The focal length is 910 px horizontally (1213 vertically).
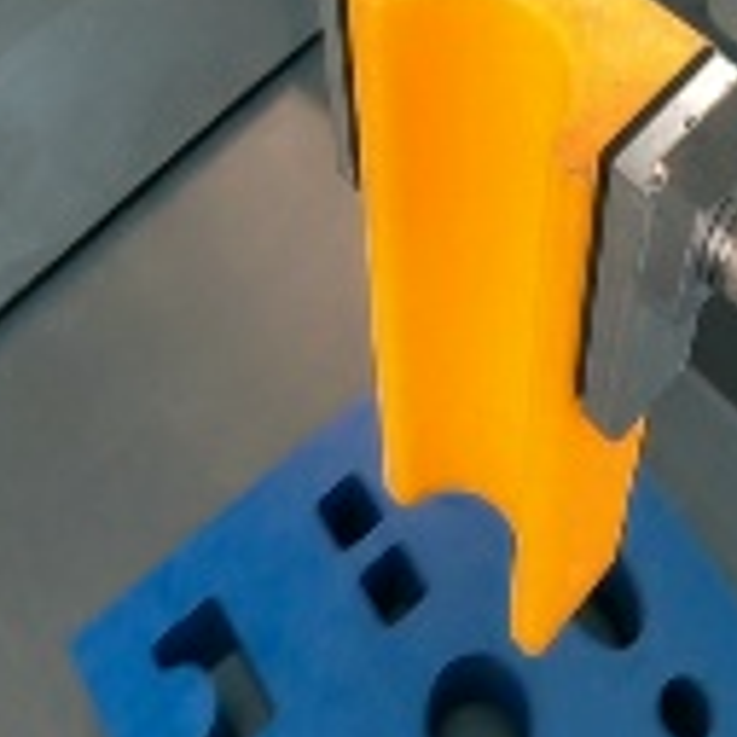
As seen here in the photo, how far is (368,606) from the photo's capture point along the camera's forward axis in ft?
1.232

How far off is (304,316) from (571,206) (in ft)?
1.274

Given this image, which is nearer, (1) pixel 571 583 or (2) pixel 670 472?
(1) pixel 571 583

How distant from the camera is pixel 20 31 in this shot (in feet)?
1.684

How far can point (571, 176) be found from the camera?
0.115 m

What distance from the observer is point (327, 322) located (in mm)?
498

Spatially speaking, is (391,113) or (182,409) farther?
(182,409)

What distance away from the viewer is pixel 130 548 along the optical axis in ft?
1.478

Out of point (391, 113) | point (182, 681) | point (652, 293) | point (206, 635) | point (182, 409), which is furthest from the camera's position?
point (182, 409)

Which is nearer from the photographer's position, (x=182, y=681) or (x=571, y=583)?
(x=571, y=583)

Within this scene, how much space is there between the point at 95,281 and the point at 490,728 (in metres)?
0.286

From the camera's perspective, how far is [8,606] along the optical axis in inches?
17.42

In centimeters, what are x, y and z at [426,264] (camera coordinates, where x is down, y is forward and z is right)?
(-1.4, 16.5, 1.1)

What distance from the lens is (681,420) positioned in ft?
1.497

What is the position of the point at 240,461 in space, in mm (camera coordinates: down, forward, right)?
(36, 466, -64)

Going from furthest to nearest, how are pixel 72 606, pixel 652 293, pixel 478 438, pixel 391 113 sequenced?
pixel 72 606, pixel 478 438, pixel 391 113, pixel 652 293

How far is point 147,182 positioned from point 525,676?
0.320 meters

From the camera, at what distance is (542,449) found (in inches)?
5.88

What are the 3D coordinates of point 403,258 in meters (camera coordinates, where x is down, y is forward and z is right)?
(-0.015, 0.164, 0.007)

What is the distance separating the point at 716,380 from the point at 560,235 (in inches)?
14.73

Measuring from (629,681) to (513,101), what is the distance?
26.0 centimetres

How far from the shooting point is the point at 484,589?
37.5cm

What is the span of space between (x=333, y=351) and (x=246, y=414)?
5.2cm
